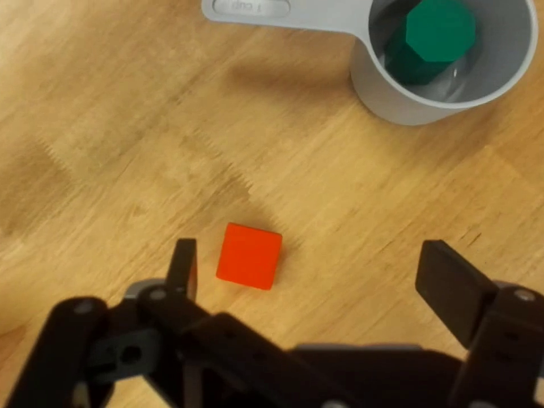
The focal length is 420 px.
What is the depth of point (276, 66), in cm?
27.3
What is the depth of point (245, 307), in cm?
26.2
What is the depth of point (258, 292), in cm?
26.2
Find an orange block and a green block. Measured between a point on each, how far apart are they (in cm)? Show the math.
Orange block: pixel (251, 244), depth ~ 23.6 cm
Green block: pixel (430, 41), depth ~ 23.1 cm
Gap across the image ~ 15.0 cm
Depth gap = 23.6 - 23.1 = 0.5 cm
Total distance = sqrt(gap across the image**2 + depth gap**2) = sqrt(15.0**2 + 0.5**2) = 15.0 cm
